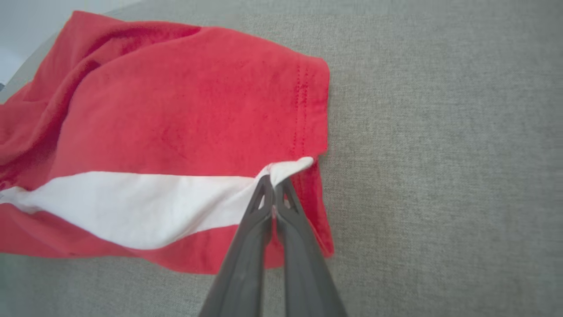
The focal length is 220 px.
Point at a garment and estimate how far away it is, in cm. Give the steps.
Position in the image: (163, 110)
Endpoints: (157, 263), (183, 24)
Span in pixels = √((183 − 157)² + (263 − 24)²) = 240 px
Actual span ≈ 14.6 cm
Depth = focal length × actual span ÷ span in pixels = 220 × 14.6 ÷ 240 = 13.4 cm
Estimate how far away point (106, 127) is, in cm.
12.1
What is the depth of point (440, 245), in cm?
10.4
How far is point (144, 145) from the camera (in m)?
0.119
